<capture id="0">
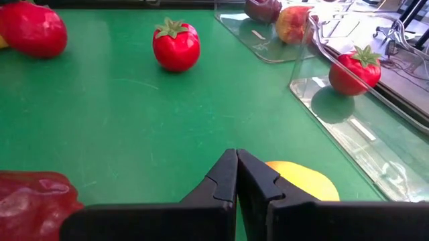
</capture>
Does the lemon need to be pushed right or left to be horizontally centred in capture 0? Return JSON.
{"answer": "left"}
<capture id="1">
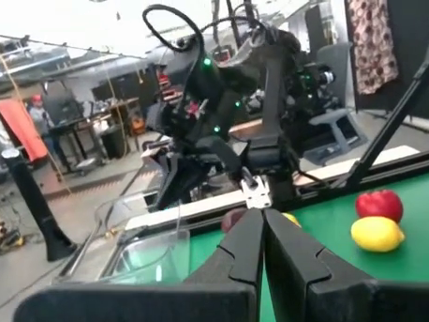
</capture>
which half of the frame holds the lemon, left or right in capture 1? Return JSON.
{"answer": "right"}
